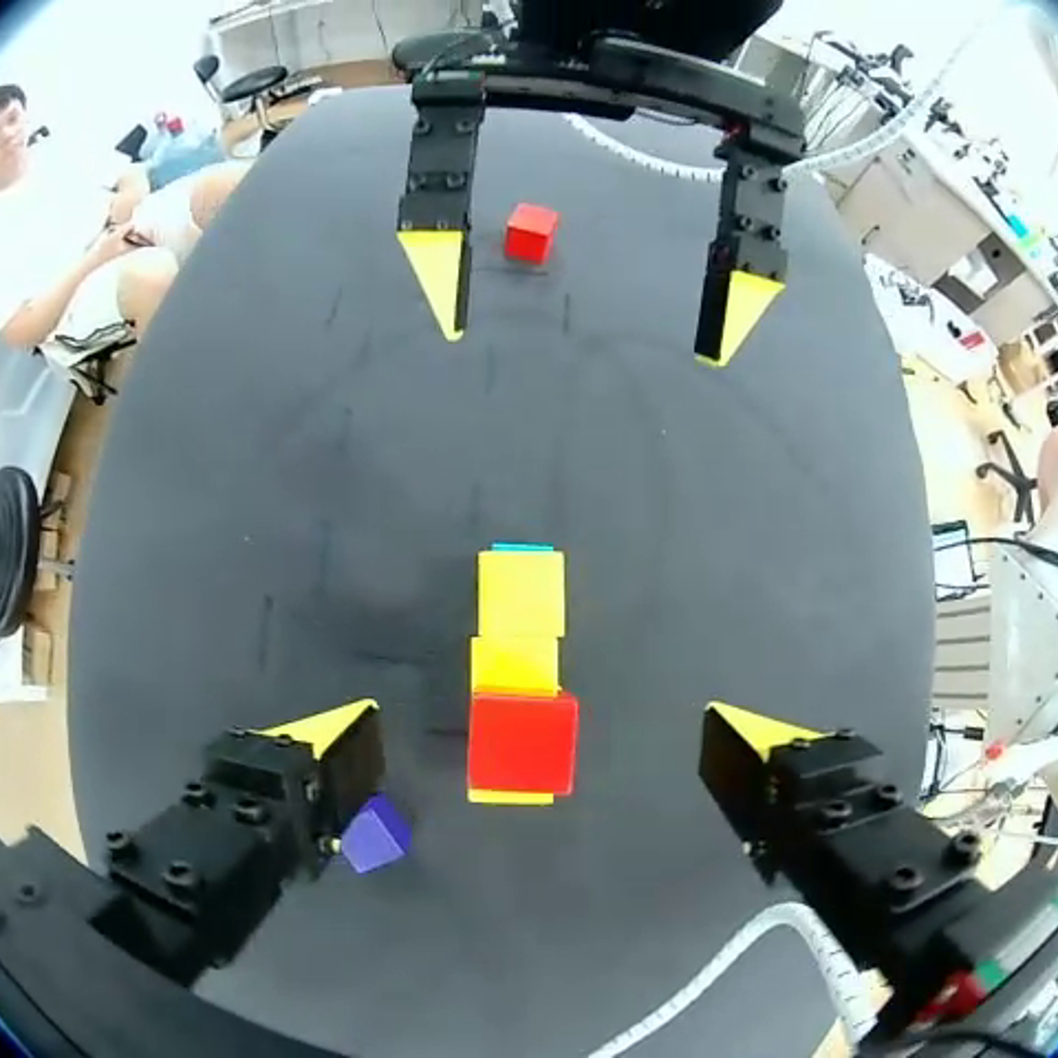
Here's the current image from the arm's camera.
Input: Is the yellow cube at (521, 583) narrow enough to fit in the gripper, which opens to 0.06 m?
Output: yes
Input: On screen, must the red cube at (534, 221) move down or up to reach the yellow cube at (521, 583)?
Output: down
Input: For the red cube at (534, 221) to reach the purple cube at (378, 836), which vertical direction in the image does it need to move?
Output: down
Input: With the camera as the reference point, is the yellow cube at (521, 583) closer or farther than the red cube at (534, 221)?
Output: closer
